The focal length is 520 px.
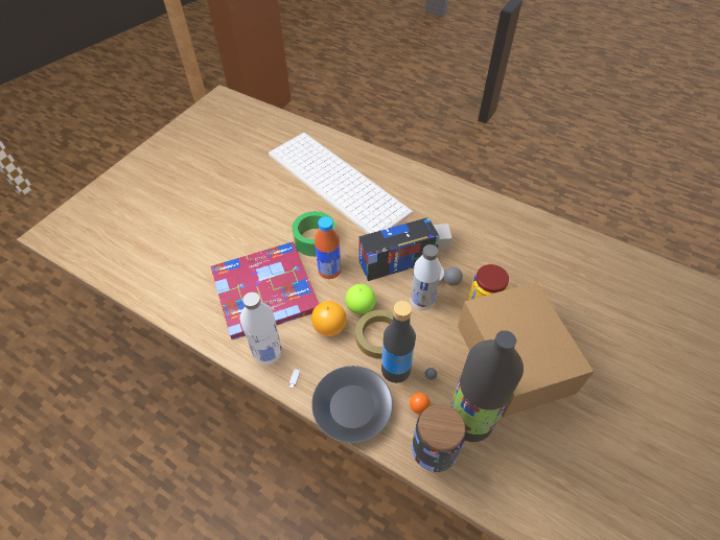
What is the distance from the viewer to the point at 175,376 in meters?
1.912

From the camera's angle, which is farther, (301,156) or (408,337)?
(301,156)

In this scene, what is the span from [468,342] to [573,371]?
21.3 centimetres

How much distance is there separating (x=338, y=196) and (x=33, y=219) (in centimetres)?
178.5

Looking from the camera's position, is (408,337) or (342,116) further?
(342,116)

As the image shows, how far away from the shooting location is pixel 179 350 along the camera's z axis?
6.489 ft

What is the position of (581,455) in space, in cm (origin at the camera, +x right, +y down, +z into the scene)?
(40.9, 34.4, 96.1)

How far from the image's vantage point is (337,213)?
4.383 feet

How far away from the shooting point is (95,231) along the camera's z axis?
4.281ft

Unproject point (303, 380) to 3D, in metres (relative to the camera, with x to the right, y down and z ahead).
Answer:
(-0.115, 0.225, 1.055)

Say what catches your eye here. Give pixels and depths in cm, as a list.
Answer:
- box (536, 344): 99.0 cm
- keyboard (341, 184): 137.7 cm
- ball (453, 276): 116.5 cm

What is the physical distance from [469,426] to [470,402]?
8.9cm

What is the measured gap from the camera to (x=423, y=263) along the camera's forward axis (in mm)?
1047

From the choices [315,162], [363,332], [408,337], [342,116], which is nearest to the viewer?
[408,337]

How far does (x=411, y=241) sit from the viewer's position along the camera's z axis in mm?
1154

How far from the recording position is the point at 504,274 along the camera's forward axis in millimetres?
1094

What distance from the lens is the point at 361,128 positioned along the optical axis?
2776mm

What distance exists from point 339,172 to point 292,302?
0.432m
